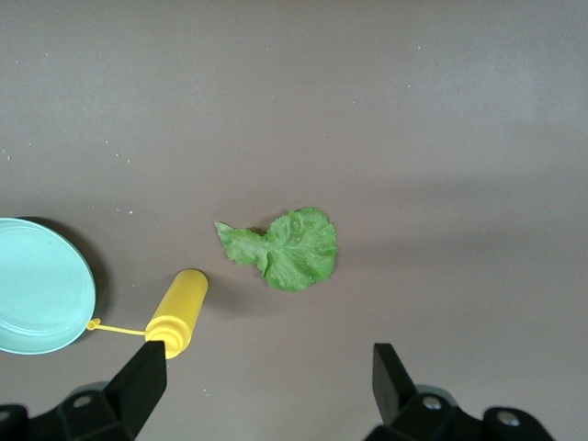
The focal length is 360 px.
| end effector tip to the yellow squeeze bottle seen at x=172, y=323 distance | 24.9 cm |
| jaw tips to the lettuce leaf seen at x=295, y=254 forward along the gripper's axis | 32.3 cm |
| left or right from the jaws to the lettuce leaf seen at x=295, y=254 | Right |
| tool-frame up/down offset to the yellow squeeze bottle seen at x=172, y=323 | Down: 7.3 cm |
